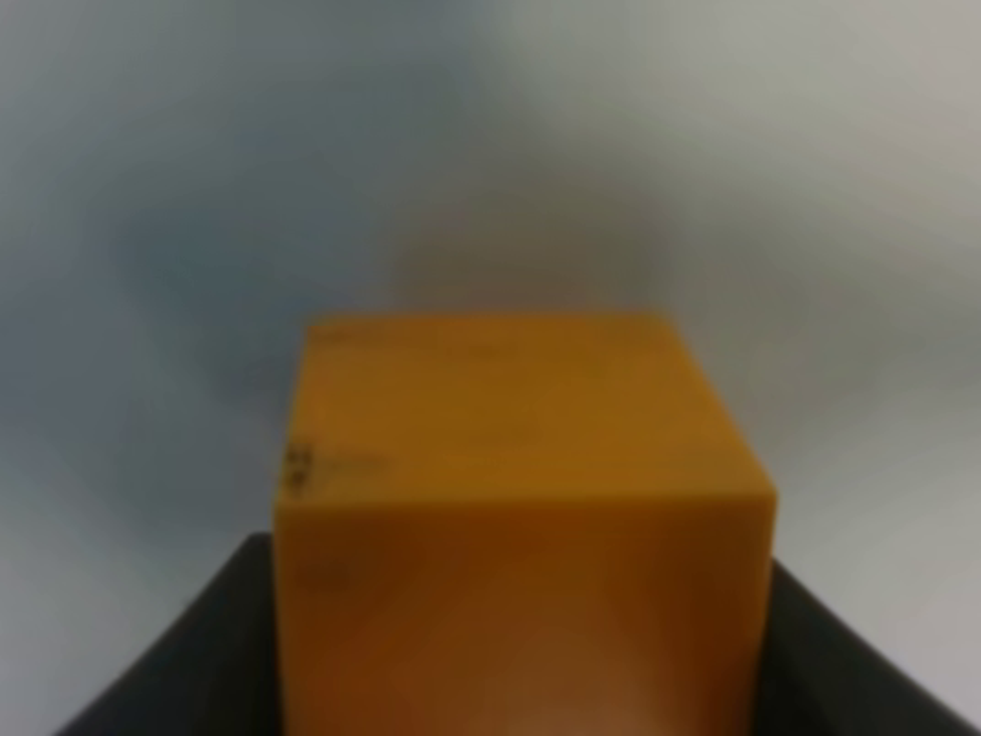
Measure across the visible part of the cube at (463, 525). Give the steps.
True size ≈ 4.2 cm
Edge pixels: (275, 525), (773, 525)
Apparent size = 773 − 275 = 498 px
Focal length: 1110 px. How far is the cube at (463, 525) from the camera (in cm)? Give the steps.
Depth = focal length × true size ÷ apparent size = 1110 × 4.2 ÷ 498 = 9.4 cm
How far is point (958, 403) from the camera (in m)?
0.150
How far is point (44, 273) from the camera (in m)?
0.139
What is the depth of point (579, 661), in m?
0.096
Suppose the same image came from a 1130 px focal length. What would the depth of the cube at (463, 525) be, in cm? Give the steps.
Depth = focal length × true size ÷ apparent size = 1130 × 4.2 ÷ 498 = 9.5 cm
